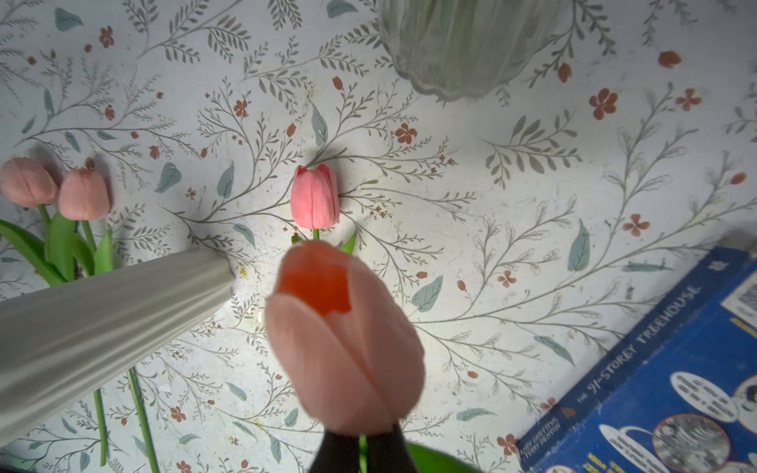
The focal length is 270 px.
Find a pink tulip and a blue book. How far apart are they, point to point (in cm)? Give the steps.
Pink tulip: pixel (314, 188), depth ~ 18.4 cm
Blue book: pixel (556, 432), depth ~ 19.5 cm
Offset in the image plane ~ 24.2 cm
Depth offset = 19.5 - 18.4 = 1.1 cm
Total distance = sqrt(offset in the image plane**2 + depth offset**2) = sqrt(24.2**2 + 1.1**2) = 24.2 cm
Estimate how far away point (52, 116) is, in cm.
26.1
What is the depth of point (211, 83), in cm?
22.3
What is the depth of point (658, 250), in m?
0.178
